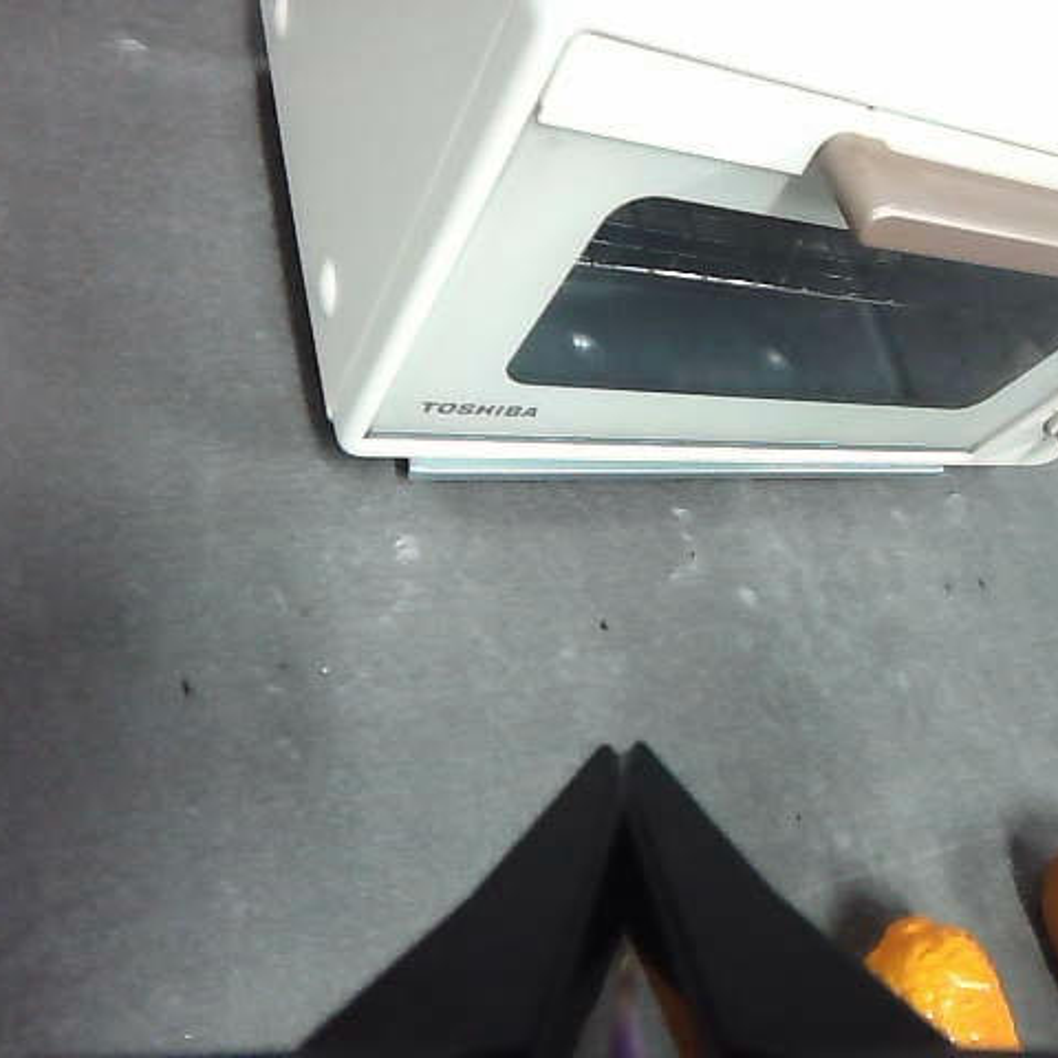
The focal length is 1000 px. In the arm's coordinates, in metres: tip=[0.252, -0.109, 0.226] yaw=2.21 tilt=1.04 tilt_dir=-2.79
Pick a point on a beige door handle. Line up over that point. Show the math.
Beige door handle: pixel (904, 203)
Going straight down, the gripper lands at: (307, 1034)
Error right in the image ≈ 0.074 m
Error up in the image ≈ 0.155 m
Image right, in the arm's axes = (cos(yaw), sin(yaw)) = (cos(2.21), sin(2.21)) = (-0.597, 0.803)
Image up, in the arm's axes = (-sin(yaw), cos(yaw)) = (-0.803, -0.597)
Move = error right · image right + error up · image up = 0.074 · (-0.597, 0.803) + 0.155 · (-0.803, -0.597) = (-0.169, -0.033) m
New position = tip + move = (0.252, -0.109) + (-0.169, -0.033) = (0.083, -0.142) m
Distance to move = √((-0.169)² + (-0.033)²) = 0.172 m
Already lined up (within 0.02 m)? 0.172 ≥ 0.02, so no
